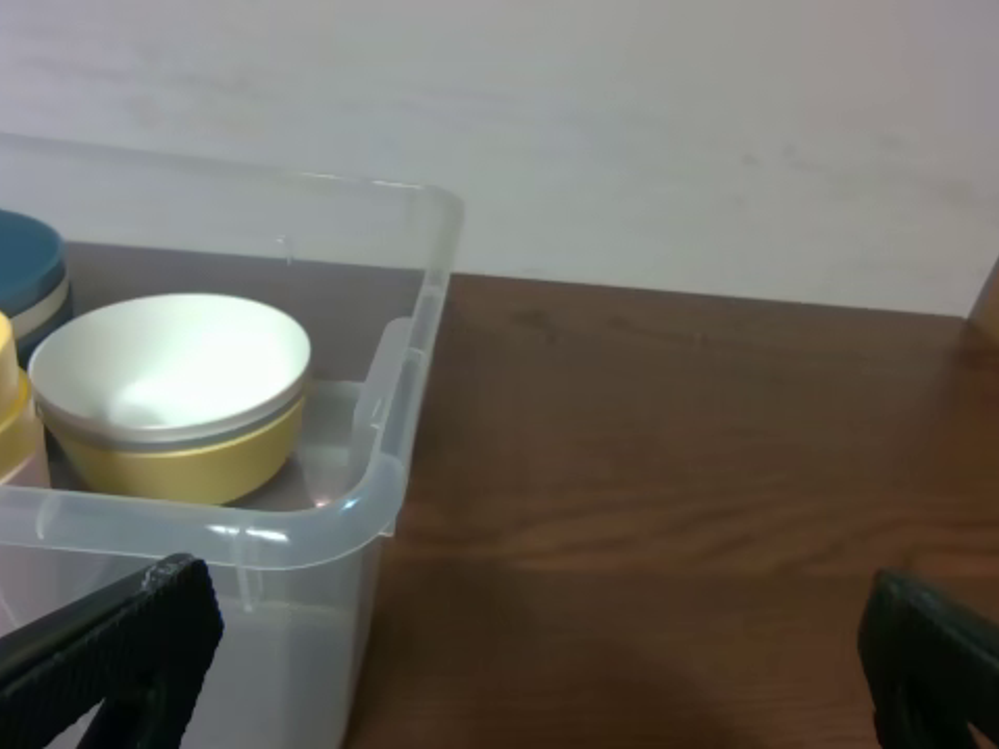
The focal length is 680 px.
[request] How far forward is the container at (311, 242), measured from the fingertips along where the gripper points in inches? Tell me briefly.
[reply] Approx. 11.8 inches.
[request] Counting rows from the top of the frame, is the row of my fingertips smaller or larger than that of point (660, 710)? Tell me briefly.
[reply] The row number is smaller for the fingertips.
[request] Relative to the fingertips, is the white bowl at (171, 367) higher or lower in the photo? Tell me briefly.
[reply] The white bowl at (171, 367) is higher in the photo.
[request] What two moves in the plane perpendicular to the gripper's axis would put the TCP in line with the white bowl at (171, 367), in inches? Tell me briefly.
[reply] Move 7.5 inches left and 2.9 inches down.
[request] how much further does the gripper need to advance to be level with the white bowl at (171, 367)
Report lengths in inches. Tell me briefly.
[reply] 9.8 inches.
